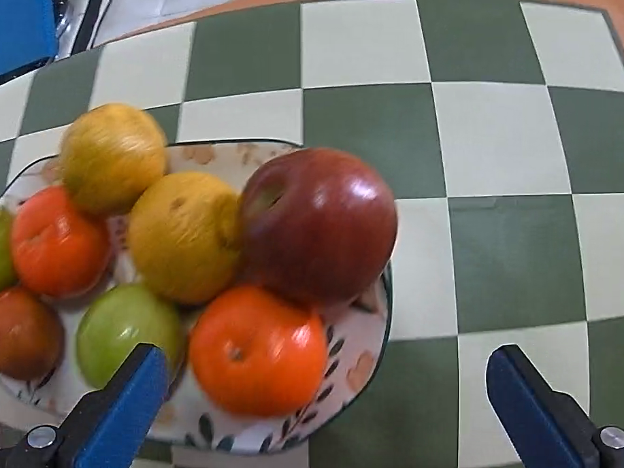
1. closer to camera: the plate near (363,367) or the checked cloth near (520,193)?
The plate
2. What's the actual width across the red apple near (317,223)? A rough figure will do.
~6 cm
